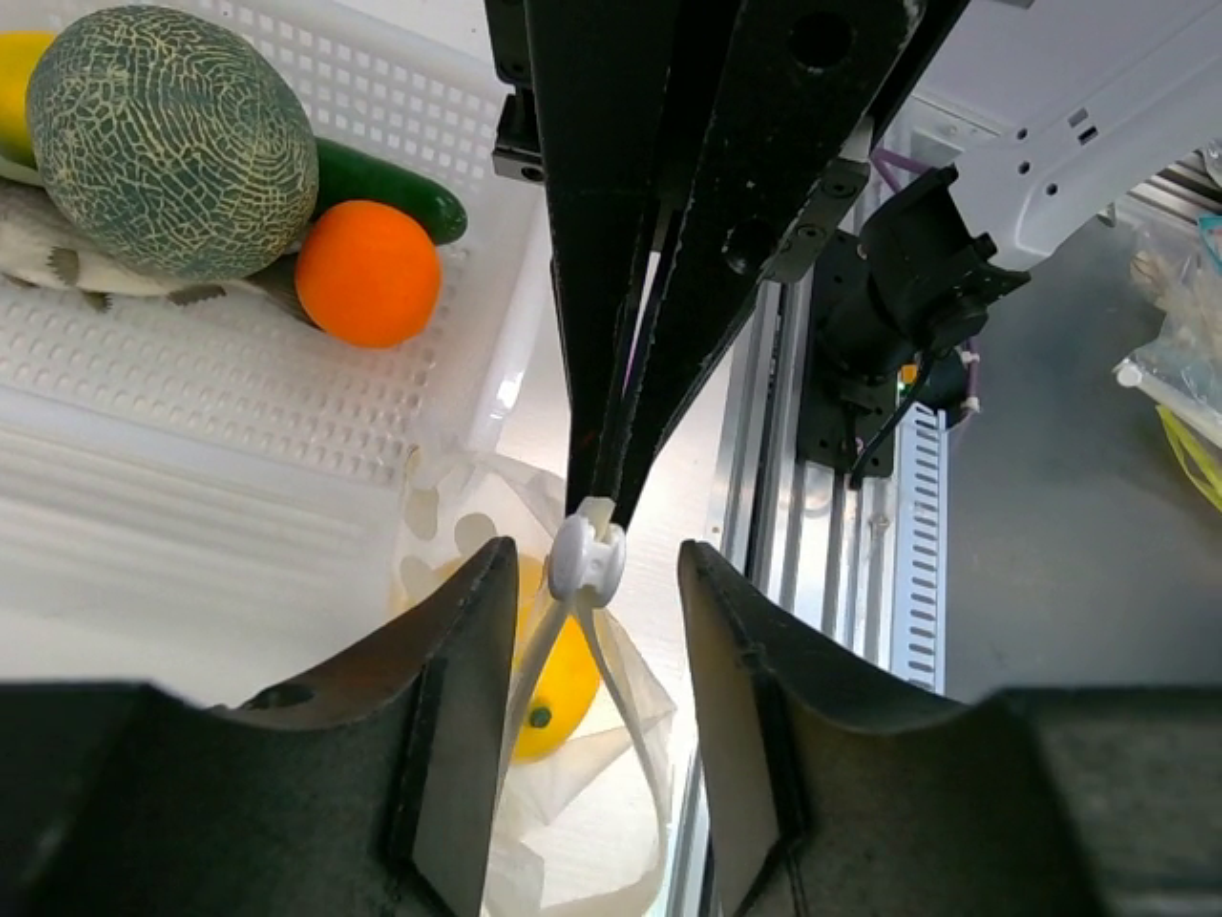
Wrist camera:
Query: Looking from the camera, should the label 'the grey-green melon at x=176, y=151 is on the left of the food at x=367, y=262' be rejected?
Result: No
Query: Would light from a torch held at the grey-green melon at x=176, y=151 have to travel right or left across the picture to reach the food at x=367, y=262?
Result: Right
